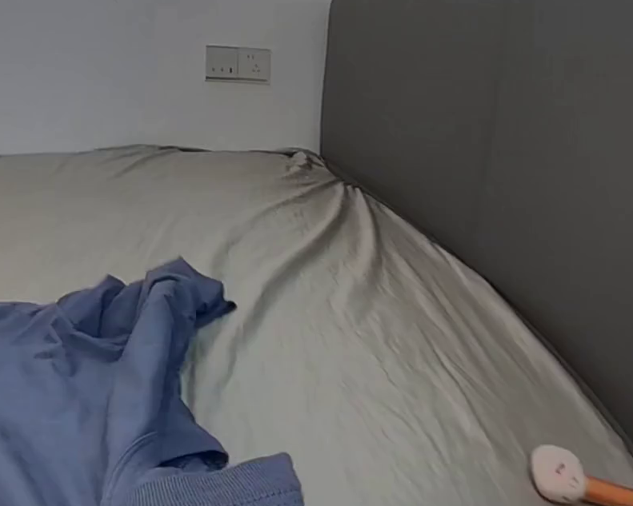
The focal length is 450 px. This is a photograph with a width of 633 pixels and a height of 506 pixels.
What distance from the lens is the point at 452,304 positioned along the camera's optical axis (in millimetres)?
607

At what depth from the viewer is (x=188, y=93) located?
1.216 m

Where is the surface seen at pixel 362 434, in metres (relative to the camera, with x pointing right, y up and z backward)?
(0.043, -0.140, -0.348)

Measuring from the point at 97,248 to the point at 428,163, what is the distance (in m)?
0.575

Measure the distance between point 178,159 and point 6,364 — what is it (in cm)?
90.7

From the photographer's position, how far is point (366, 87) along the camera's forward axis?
1.043 m

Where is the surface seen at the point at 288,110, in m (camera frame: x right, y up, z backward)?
(-0.060, 0.417, -1.330)

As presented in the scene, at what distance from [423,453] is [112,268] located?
0.408 metres

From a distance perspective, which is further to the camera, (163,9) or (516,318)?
(163,9)

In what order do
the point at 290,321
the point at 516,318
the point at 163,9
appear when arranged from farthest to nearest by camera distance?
the point at 163,9
the point at 516,318
the point at 290,321

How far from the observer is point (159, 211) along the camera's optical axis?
737mm

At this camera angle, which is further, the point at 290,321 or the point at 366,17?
the point at 366,17

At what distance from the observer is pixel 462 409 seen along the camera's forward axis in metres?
0.406

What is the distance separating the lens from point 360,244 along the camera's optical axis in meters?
0.730

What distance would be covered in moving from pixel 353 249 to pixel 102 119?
0.862 meters

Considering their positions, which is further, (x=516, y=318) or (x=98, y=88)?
(x=98, y=88)

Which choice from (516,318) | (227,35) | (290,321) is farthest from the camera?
(227,35)

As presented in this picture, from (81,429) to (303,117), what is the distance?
48.26 inches

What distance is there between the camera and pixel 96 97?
3.709ft

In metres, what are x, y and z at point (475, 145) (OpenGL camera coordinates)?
(0.251, 0.168, -0.690)

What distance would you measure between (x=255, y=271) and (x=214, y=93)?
844 mm

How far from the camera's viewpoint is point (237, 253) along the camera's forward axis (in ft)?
2.028

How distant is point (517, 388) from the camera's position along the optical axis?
1.504 ft
